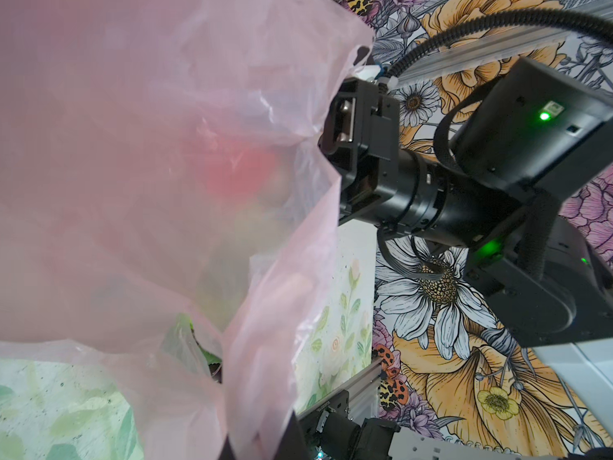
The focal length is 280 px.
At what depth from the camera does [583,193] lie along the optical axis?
63.4 centimetres

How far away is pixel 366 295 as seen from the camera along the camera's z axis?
714 mm

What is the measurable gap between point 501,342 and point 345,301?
35.4 cm

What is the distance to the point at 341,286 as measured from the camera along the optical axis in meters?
0.60

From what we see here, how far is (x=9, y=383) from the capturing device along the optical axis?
0.571 ft

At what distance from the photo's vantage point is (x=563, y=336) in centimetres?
22.0

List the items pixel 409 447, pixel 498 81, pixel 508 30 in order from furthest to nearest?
pixel 508 30 > pixel 409 447 > pixel 498 81

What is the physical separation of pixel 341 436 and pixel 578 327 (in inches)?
15.48

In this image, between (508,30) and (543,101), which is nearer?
(543,101)

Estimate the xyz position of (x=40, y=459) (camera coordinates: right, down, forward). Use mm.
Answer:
(-206, 167, 191)

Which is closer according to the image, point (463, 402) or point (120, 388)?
point (120, 388)

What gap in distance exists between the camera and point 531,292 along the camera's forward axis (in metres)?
0.20

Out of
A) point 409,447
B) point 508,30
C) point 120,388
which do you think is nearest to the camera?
point 120,388

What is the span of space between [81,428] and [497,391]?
77.8 cm

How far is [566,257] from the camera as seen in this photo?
0.684 ft

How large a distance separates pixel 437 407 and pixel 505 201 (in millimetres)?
680

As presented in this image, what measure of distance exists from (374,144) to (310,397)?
0.47m

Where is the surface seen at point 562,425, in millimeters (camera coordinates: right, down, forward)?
(483, 351, 632)

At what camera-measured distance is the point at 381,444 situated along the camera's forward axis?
0.44 metres

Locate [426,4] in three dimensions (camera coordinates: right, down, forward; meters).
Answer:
(0.240, -0.431, 0.597)

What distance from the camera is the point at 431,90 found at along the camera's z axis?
79.0 cm

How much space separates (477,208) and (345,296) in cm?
42.5

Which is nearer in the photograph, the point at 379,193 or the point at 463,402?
the point at 379,193
